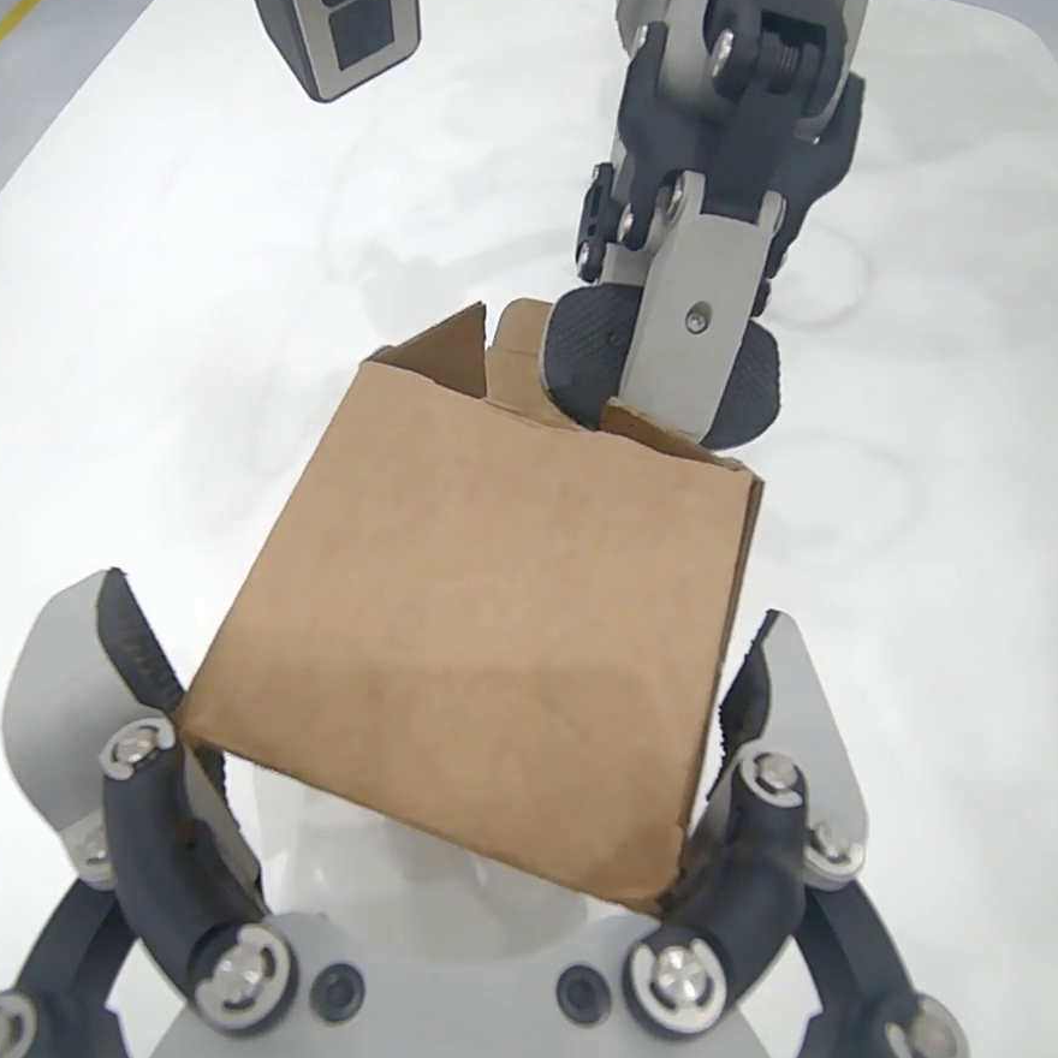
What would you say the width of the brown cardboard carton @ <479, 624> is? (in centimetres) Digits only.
7.7
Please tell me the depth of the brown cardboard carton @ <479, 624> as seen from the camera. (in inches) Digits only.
3.5
